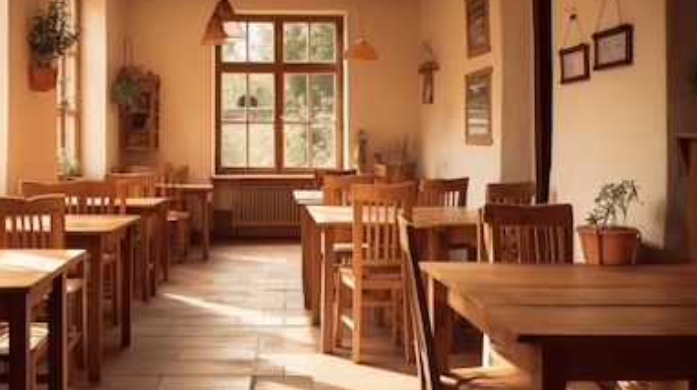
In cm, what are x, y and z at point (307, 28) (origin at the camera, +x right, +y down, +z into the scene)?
(-52, -209, 1076)

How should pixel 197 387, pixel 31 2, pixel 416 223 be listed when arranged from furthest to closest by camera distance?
pixel 31 2 → pixel 416 223 → pixel 197 387

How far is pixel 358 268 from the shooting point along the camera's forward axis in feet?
15.0

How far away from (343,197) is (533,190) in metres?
1.46

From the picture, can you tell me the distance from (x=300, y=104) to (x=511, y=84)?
4.06 m

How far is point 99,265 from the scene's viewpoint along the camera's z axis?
4.05 m

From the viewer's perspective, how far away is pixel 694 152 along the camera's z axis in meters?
3.53

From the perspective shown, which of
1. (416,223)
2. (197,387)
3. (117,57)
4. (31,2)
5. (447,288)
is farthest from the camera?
(117,57)

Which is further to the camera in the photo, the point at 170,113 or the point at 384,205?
the point at 170,113

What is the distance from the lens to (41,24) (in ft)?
19.9

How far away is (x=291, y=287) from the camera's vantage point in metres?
6.97

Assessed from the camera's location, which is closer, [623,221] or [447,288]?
[447,288]

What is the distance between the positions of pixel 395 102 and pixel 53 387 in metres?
8.12

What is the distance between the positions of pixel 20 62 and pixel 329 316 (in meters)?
2.89

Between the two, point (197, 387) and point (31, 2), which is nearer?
point (197, 387)

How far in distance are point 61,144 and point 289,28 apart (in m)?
3.74

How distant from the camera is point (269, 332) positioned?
17.1ft

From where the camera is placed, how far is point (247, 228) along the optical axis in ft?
34.5

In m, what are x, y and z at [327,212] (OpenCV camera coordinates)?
(-0.13, 0.11, 5.17)

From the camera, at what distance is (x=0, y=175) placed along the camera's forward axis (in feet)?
17.7

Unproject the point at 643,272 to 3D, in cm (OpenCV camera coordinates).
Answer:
(91, 24, 273)

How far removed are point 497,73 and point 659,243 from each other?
3.49 metres

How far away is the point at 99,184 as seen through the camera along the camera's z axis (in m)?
5.07
